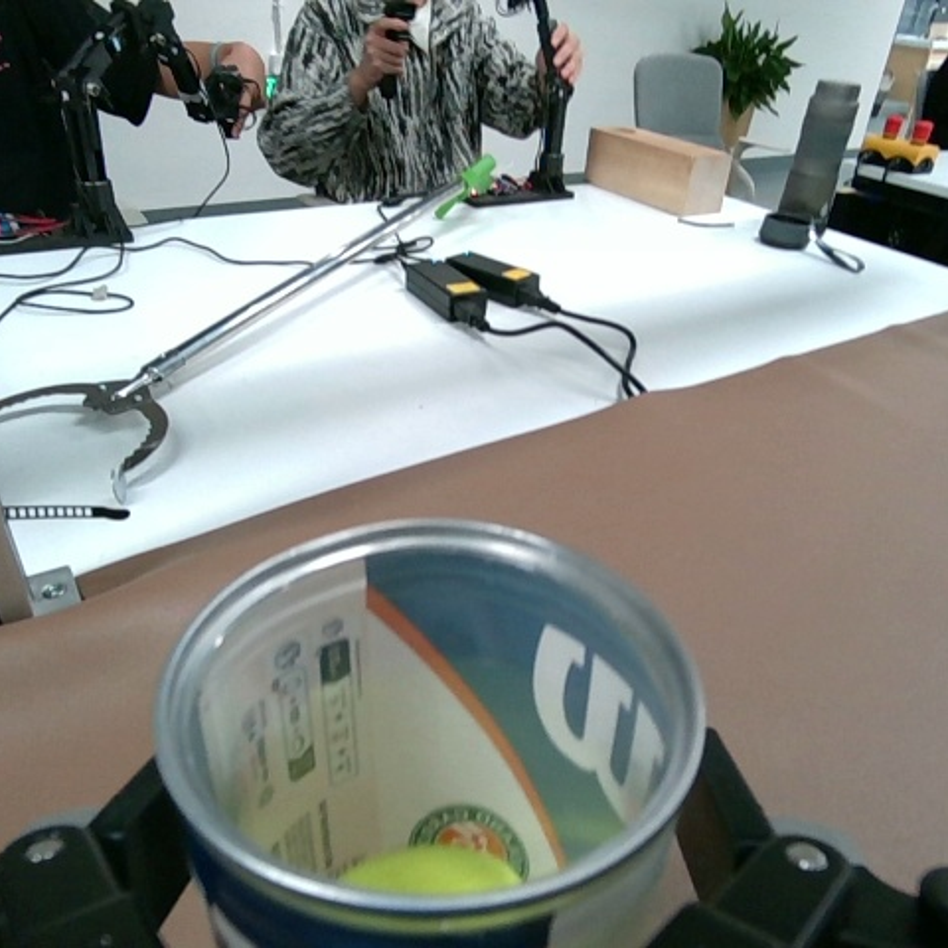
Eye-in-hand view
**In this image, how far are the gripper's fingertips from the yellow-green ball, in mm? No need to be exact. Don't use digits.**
twenty-five millimetres

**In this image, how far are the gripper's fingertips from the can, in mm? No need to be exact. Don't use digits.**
twenty-one millimetres

